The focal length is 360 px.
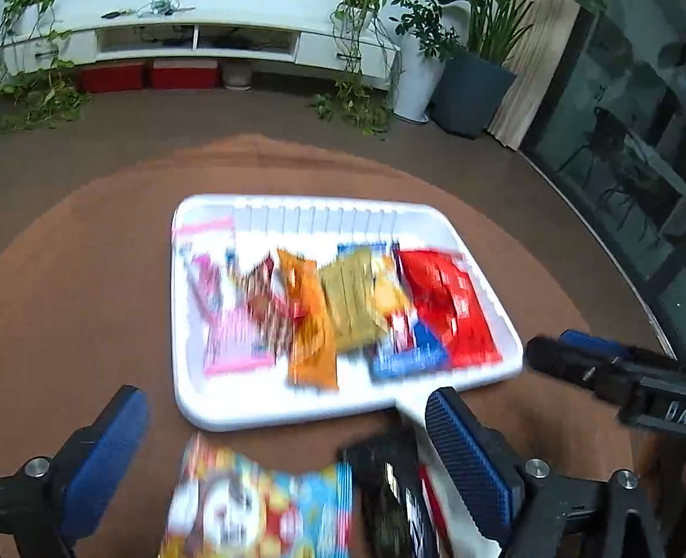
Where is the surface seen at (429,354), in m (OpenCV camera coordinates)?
(0.070, 0.058, 0.277)

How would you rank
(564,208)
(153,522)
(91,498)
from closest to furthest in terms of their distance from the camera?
(91,498) → (153,522) → (564,208)

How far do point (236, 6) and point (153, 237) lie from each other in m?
1.91

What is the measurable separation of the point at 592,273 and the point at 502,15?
5.336ft

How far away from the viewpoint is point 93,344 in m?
0.22

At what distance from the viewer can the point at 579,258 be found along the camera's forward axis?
178.7 cm

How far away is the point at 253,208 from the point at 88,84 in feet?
5.95

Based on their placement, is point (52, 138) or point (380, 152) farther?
point (380, 152)

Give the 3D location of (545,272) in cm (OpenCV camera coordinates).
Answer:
(30.1, -1.1, 47.6)

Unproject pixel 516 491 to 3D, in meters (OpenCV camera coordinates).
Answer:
(0.041, 0.046, 0.064)

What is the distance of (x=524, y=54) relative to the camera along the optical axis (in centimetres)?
198.3

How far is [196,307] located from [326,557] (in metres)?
0.18

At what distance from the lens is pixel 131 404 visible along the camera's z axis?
0.09 meters

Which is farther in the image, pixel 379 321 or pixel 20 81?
pixel 20 81

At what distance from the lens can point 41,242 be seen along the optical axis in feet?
0.83

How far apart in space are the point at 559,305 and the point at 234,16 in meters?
1.84

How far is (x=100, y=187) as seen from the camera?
0.32m

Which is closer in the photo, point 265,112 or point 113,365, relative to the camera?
point 113,365

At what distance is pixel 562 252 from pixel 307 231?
1856 millimetres

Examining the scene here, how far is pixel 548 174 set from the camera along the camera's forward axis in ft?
8.12

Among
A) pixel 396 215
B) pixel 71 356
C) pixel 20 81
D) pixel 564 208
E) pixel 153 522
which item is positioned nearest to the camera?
pixel 153 522

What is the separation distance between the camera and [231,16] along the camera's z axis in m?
1.40

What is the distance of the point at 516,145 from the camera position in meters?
2.45
